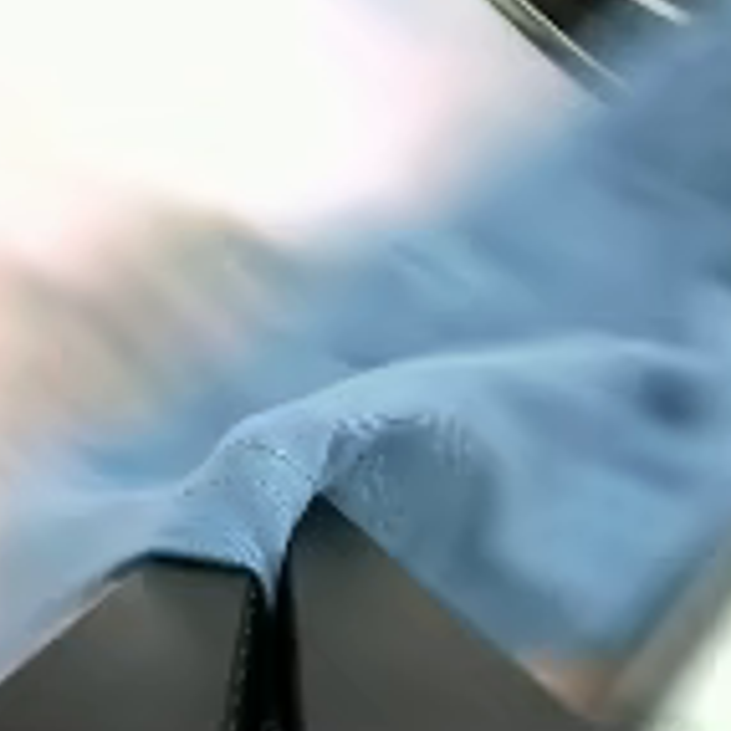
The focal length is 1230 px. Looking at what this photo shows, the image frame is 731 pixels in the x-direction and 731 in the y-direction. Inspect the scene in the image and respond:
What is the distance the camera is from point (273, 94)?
3.512 feet

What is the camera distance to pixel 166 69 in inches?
40.65

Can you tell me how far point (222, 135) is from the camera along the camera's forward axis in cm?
101.5

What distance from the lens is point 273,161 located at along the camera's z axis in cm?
102.1

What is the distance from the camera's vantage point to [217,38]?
1.08 m

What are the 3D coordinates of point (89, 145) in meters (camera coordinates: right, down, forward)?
(-0.217, -0.173, 0.949)

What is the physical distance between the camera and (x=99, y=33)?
102.2cm

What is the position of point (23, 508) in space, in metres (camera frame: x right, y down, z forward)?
(-0.208, 0.087, 0.735)

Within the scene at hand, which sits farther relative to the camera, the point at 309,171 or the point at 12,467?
the point at 309,171

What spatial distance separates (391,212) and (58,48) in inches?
12.10

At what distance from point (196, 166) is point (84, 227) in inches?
4.96

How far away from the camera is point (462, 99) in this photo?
46.26 inches

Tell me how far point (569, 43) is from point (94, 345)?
2.340ft

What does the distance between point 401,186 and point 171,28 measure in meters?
0.25

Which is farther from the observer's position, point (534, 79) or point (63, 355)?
point (534, 79)

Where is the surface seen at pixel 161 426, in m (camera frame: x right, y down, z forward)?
(-0.135, 0.041, 0.809)

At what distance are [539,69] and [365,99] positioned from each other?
0.23m

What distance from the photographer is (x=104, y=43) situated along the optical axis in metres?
1.02

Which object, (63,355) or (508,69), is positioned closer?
(63,355)

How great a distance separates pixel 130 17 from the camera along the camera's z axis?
105.0 cm

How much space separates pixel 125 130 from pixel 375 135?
236 millimetres
